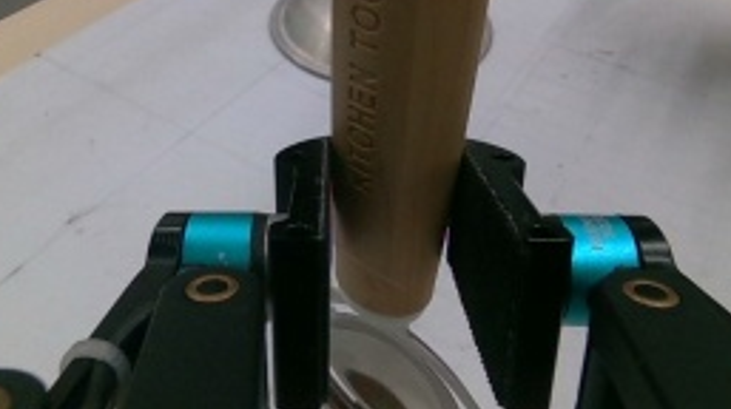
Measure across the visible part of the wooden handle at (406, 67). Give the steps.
Real span ≈ 2.0 cm
Edge pixels: (335, 65), (474, 70)
Apparent span = sqrt((474 - 335)^2 + (70 - 65)^2) = 139 px
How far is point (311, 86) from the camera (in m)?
0.37
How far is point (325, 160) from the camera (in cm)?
10.1
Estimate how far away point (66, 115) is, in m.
0.34
